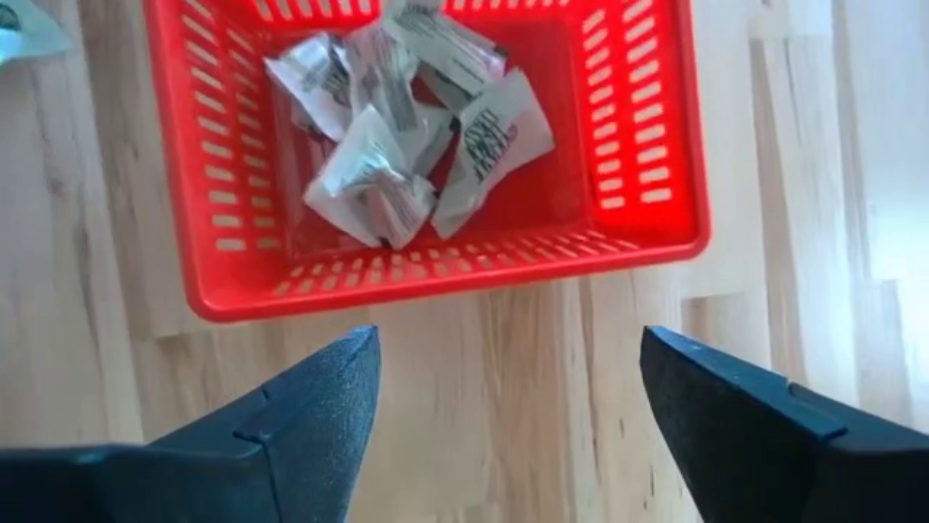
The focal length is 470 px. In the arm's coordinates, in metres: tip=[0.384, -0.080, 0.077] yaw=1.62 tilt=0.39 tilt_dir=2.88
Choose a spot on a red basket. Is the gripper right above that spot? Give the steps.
Red basket: pixel (434, 276)
Where the gripper would land: (468, 311)
Gap right in the image ≈ -0.016 m
Gap up in the image ≈ 0.015 m
Image right, in the arm's axes = (cos(yaw), sin(yaw)) = (cos(1.62), sin(1.62)) = (-0.049, 0.999)
Image up, in the arm's axes = (-sin(yaw), cos(yaw)) = (-0.999, -0.049)
Move = gap right · image right + gap up · image up = -0.016 · (-0.049, 0.999) + 0.015 · (-0.999, -0.049) = (-0.014, -0.017) m
Goal = tip + move = (0.384, -0.080) + (-0.014, -0.017) = (0.370, -0.097) m
Length of the move = √((-0.014)² + (-0.017)²) = 0.022 m
Lined up (within 0.02 m)? 0.022 ≥ 0.02, so no
